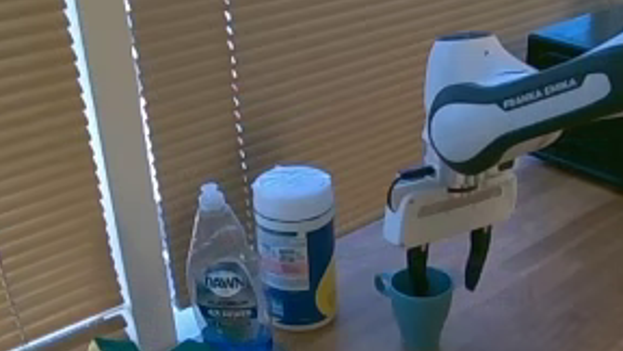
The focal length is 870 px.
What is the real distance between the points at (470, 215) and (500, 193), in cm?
5.4
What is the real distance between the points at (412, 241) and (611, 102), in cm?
33.9
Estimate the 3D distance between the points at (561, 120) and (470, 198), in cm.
27.7
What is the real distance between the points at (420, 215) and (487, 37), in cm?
22.5
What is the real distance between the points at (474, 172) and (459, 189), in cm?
14.4
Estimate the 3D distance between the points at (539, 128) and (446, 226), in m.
0.26
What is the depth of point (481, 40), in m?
1.00
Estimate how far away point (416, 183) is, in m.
1.07
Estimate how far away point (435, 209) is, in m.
1.09
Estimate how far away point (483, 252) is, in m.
1.18
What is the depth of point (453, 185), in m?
1.08
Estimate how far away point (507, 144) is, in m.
0.90
